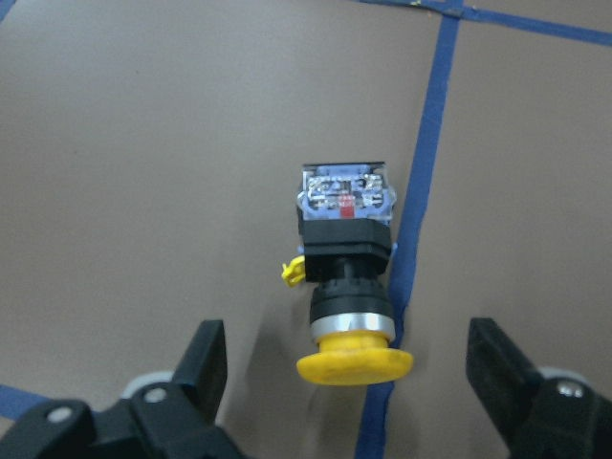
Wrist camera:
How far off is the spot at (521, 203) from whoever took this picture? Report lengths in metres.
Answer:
The depth is 0.194 metres.
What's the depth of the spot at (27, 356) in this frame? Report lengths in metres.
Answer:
Roughly 0.171 metres from the viewpoint.
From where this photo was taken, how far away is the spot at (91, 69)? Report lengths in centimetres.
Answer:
The camera is 22.9 centimetres from the spot at (91, 69).
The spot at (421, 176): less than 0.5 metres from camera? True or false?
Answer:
True.
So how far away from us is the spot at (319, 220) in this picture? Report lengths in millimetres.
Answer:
161 millimetres from the camera.
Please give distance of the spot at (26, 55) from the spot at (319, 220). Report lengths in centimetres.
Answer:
Just about 19.1 centimetres.
